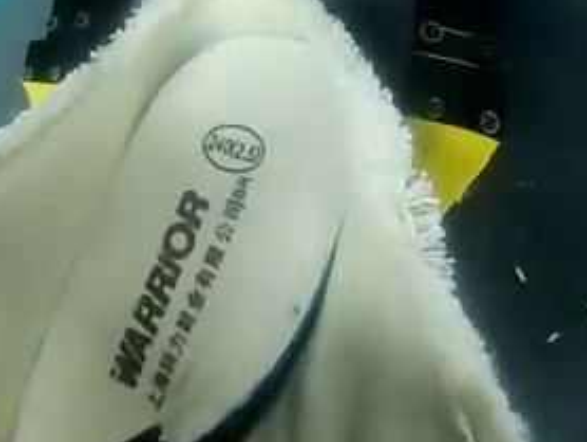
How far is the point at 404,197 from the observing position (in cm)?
8.8

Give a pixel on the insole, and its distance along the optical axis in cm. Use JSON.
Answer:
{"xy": [191, 248], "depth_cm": 9.8}

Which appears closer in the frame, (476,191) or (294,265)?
(294,265)

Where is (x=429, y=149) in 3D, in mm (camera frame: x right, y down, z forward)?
(28, -15, 88)

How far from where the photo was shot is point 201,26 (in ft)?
0.338

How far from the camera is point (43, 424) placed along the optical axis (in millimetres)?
87

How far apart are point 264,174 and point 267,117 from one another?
0.55 inches

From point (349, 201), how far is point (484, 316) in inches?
1.93

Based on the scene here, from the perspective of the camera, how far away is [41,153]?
84 millimetres

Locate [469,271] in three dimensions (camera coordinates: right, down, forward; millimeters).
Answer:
(47, 12, 111)

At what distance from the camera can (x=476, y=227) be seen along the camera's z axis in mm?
114

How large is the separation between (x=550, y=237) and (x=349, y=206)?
6.2 centimetres

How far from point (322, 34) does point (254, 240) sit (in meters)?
0.055

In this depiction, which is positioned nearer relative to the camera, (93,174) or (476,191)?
(93,174)

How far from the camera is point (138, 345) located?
0.095 meters

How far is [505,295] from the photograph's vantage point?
0.107 m

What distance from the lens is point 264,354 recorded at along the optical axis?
0.093 meters

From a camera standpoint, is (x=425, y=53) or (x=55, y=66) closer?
(x=425, y=53)
